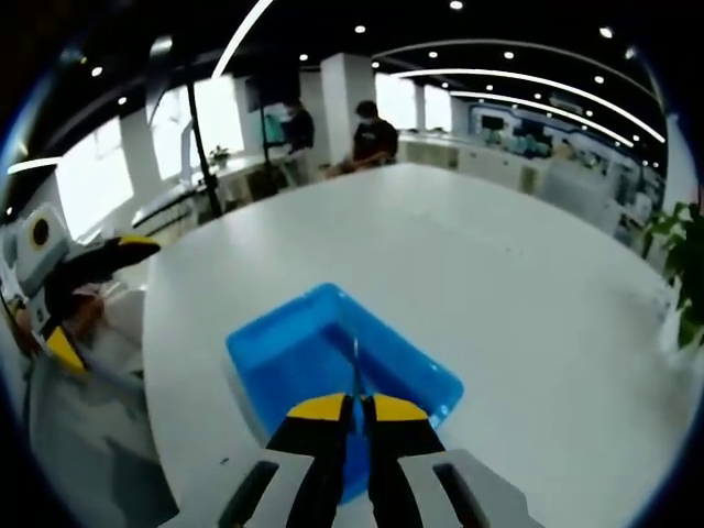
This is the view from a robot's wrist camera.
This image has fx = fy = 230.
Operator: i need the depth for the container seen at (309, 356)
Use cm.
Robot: 22.8 centimetres
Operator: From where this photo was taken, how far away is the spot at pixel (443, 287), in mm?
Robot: 302 millimetres
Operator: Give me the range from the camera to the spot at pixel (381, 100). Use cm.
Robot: 363.2 centimetres
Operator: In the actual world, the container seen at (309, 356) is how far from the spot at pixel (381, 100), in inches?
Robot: 199.2 inches
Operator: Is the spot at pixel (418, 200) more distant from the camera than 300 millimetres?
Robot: yes
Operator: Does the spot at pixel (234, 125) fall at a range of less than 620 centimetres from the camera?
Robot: yes
